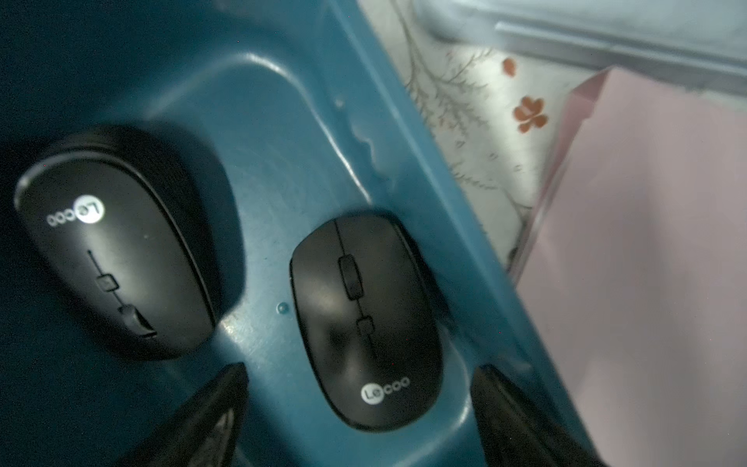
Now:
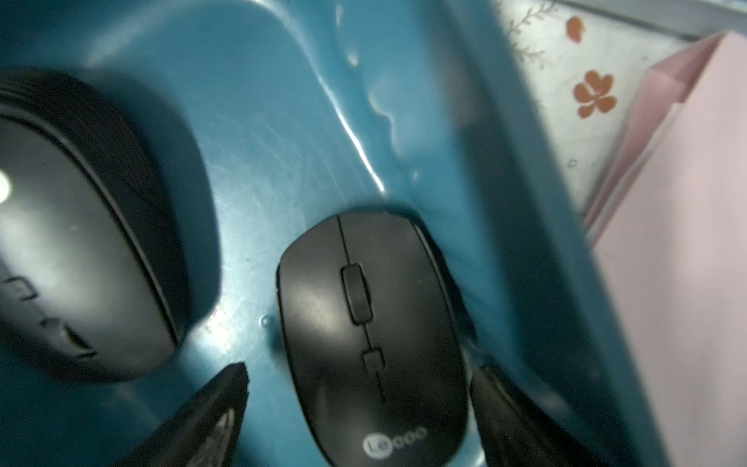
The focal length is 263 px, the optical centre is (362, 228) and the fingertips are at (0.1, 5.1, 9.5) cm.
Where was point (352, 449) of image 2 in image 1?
[353, 397]
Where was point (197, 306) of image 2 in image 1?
[227, 298]
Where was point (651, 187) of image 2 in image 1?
[575, 183]
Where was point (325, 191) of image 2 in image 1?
[324, 201]
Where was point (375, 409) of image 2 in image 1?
[369, 364]
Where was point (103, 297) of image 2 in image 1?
[164, 289]
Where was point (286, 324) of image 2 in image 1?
[298, 303]
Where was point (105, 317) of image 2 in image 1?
[164, 304]
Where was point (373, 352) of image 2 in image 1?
[365, 319]
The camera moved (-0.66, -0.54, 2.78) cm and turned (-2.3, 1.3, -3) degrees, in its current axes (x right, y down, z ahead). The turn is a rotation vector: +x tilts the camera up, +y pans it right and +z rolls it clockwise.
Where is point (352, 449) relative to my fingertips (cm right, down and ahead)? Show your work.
Same point in image 1: (353, 397)
Lens distortion: small
Without the rotation = (353, 397) rotated by (2.3, -1.3, 3) degrees = (339, 382)
Shift in y = 382 - 449 = -67 px
Pixels from centre = 382 - 228 = 154 px
Depth = (focal length * move down - pixels from centre * move ahead) / shift = (263 * (-0.54) - 154 * 2.78) / (-67) = (-142.02 - 428.12) / (-67) = -570.14 / (-67) = 8.5 cm
Right of the camera ~ -0.3 cm
Down from the camera ~ 6.7 cm
From the fingertips = (right, down, depth) - fingertips = (-0.3, 6.7, 8.5) - (0.1, 5.1, 9.5) = (-0.4, 1.6, -1.0) cm
Between the fingers? maybe
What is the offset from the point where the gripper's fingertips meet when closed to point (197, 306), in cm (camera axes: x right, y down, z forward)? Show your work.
Same point in image 1: (227, 298)
Lens distortion: small
Without the rotation = (227, 298) rotated by (2.3, -1.3, 3) degrees = (217, 280)
Shift in y = 280 - 306 = -26 px
Pixels from centre = 280 - 228 = 52 px
Depth = (focal length * move down - pixels from centre * move ahead) / shift = (263 * (-0.54) - 52 * 2.78) / (-26) = (-142.02 - 144.56) / (-26) = -286.58 / (-26) = 11.0 cm
Right of the camera ~ -6.9 cm
Down from the camera ~ 3.1 cm
From the fingertips = (right, down, depth) - fingertips = (-6.9, 3.1, 11.0) - (0.1, 5.1, 9.5) = (-7.0, -2.0, 1.5) cm
Between the fingers? no
